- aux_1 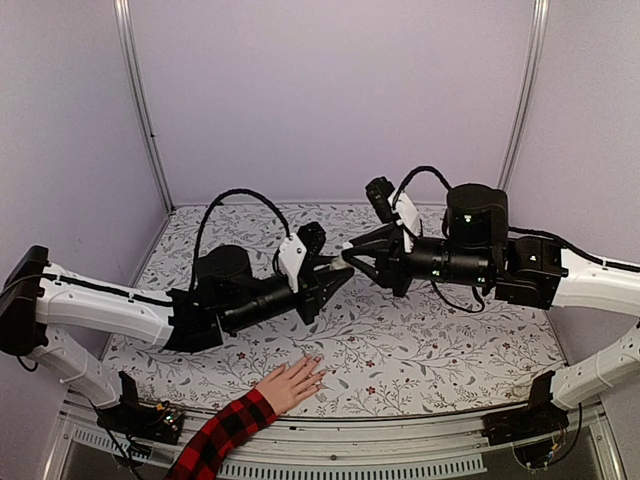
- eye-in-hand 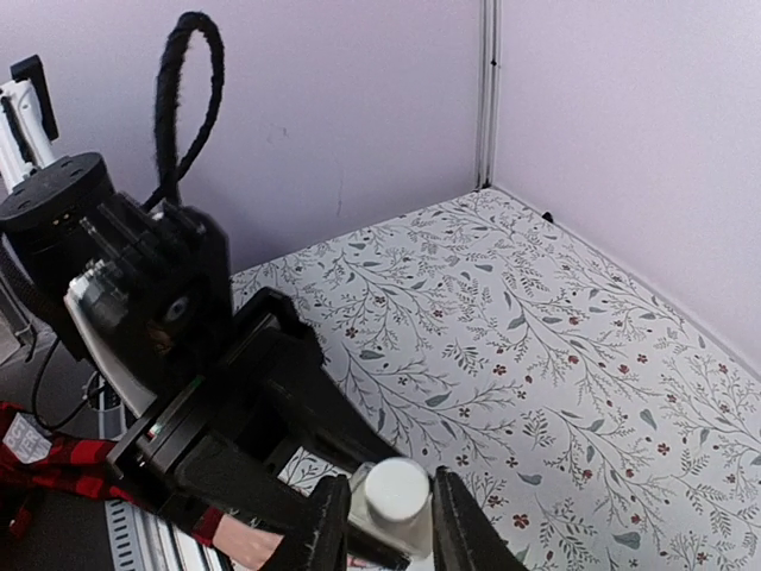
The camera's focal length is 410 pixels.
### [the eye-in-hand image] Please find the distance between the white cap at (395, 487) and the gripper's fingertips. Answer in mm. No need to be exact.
The fingertips are 9 millimeters from the white cap at (395, 487).

